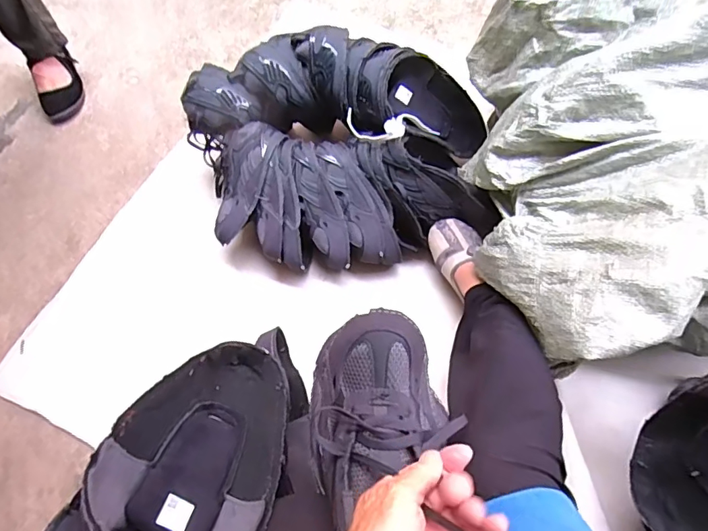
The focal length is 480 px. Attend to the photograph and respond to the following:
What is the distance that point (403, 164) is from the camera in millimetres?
778

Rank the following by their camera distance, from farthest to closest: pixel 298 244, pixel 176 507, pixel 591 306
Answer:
pixel 298 244, pixel 591 306, pixel 176 507

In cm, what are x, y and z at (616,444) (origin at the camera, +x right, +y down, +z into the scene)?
(37.5, 25.5, 68.6)

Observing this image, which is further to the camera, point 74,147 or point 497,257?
point 74,147

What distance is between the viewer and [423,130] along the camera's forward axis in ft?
2.826

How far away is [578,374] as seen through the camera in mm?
795

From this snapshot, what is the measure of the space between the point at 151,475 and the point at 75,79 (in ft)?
3.485

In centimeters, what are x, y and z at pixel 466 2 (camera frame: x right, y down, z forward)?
(28.3, -66.0, 120.7)

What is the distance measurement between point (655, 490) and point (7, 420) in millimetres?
939

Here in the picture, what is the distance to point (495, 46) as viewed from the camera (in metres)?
0.760

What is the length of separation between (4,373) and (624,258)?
0.986m

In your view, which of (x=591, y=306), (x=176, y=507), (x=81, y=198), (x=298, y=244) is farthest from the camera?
(x=81, y=198)

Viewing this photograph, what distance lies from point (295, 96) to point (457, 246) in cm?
38.4

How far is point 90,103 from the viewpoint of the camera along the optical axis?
1133mm

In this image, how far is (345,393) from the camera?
40.6 centimetres

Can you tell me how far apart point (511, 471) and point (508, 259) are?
33.4 centimetres

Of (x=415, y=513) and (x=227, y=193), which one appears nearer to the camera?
(x=415, y=513)

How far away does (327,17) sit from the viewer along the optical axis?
121.0 centimetres

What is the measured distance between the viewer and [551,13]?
70.5 cm

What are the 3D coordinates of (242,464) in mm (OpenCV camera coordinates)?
(-111, 199, 479)

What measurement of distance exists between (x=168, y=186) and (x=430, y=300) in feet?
1.857

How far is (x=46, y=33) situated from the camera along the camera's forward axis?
105.3 centimetres

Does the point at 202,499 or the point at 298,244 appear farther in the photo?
the point at 298,244
